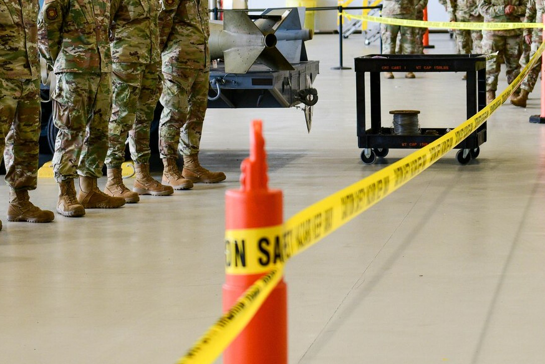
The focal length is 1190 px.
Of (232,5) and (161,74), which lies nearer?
(161,74)

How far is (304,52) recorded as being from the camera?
10.4m

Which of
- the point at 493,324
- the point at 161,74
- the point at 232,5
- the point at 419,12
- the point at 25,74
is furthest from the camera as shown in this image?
the point at 232,5

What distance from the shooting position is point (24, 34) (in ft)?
22.6

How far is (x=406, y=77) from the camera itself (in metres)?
17.6

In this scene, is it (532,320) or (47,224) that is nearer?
(532,320)

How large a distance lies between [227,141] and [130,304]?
593 centimetres

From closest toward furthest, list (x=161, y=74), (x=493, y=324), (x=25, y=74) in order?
(x=493, y=324) → (x=25, y=74) → (x=161, y=74)

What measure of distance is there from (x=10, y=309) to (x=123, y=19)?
3083 millimetres

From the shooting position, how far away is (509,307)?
197 inches

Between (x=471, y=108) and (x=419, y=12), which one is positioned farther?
(x=419, y=12)

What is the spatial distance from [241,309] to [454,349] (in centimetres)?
233

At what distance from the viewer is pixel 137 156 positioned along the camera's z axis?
331 inches

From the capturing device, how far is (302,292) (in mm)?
5358

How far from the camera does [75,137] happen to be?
738cm

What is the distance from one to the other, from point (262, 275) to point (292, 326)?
97.2 inches

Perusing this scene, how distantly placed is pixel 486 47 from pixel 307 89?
475 cm

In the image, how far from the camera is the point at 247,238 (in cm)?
234

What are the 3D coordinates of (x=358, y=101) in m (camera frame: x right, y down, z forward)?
(0.69, -0.64, 9.47)

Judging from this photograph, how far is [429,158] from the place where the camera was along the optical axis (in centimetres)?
476

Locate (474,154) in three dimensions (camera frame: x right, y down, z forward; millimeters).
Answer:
(1602, -215, 9343)

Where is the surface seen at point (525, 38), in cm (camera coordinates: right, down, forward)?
(312, -177, 1439)

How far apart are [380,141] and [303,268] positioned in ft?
11.8
